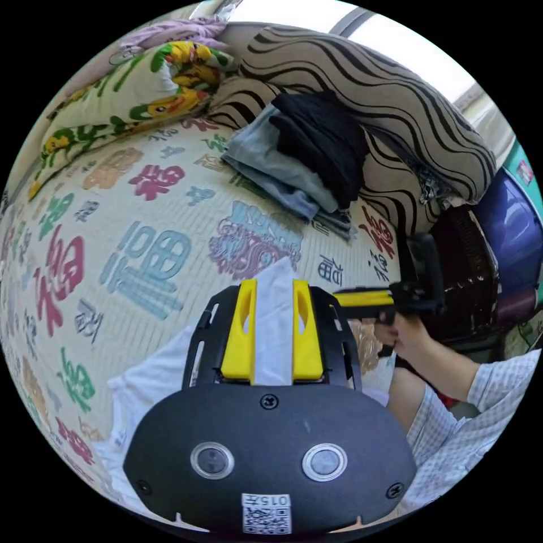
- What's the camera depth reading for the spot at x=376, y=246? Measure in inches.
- 18.9 in
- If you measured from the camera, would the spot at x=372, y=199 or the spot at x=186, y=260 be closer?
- the spot at x=186, y=260
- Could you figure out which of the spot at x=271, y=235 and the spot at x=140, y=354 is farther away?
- the spot at x=271, y=235
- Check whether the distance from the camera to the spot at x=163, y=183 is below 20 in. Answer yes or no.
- yes
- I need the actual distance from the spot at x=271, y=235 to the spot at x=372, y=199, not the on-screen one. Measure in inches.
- 21.0 in
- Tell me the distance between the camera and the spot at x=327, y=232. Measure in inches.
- 15.7 in
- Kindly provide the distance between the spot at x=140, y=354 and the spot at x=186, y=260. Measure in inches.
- 6.8 in
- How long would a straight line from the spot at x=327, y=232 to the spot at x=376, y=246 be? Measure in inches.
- 9.0 in
